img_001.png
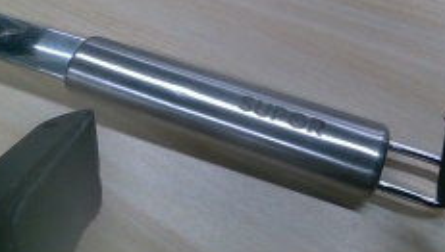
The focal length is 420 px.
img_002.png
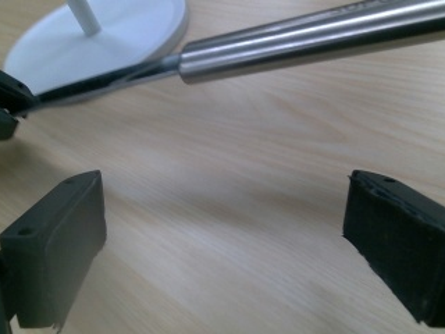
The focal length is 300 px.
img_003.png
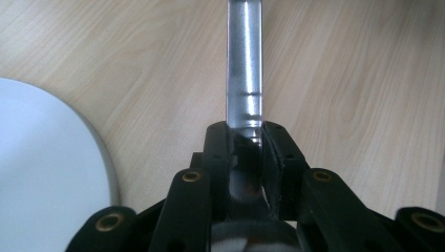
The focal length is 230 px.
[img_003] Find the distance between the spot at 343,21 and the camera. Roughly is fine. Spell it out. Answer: twenty-one centimetres
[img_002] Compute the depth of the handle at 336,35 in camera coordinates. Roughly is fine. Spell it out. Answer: eleven centimetres
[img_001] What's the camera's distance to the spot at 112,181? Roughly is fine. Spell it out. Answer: thirteen centimetres
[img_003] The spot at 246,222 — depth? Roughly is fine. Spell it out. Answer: eight centimetres
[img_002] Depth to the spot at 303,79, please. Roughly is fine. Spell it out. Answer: twenty-three centimetres
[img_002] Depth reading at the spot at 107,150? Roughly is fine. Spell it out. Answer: twenty-two centimetres
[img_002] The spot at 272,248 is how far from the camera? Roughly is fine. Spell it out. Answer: sixteen centimetres
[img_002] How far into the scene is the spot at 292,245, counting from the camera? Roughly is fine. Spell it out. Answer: sixteen centimetres
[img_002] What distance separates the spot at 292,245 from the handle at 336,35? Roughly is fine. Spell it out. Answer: ten centimetres
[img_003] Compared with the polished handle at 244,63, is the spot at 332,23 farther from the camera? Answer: yes
